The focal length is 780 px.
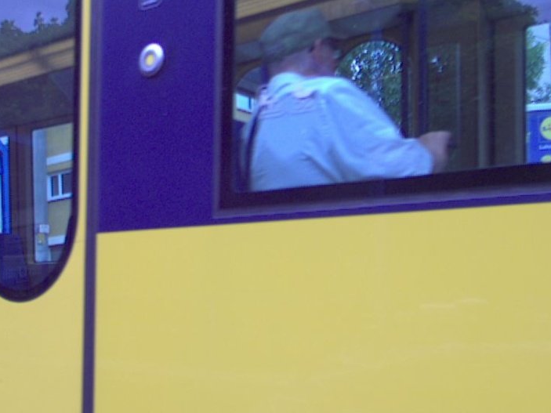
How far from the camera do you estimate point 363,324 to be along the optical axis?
5.92 ft

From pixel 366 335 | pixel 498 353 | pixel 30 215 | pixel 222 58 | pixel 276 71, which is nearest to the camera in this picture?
pixel 498 353

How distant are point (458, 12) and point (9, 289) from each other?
1.60 m

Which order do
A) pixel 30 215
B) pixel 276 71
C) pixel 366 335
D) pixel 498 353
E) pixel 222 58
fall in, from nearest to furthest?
pixel 498 353 → pixel 366 335 → pixel 222 58 → pixel 276 71 → pixel 30 215

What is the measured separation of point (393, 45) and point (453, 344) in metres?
0.67

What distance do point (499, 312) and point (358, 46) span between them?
26.1 inches

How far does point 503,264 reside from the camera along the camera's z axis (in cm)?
169

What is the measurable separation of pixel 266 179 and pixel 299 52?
34 centimetres

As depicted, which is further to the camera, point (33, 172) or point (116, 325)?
point (116, 325)

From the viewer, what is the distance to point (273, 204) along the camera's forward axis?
1.88 m

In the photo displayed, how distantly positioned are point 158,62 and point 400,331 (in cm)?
91

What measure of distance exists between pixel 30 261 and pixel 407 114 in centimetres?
109

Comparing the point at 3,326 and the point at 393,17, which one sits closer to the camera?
the point at 393,17

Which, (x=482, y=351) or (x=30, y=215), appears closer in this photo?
(x=482, y=351)

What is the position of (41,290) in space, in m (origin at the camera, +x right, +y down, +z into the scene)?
(-0.75, 0.26, 2.41)

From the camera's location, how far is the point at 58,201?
7.15 ft

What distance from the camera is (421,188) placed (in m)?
1.75

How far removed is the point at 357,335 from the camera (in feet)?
5.56

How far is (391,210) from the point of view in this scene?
1.84 metres

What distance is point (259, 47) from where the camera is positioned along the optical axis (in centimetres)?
210

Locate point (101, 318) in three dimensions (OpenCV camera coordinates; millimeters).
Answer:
(-465, 290, 2035)

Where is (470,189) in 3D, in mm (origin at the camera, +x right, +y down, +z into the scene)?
(395, -30, 1721)

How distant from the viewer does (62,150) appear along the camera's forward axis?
2.23 metres
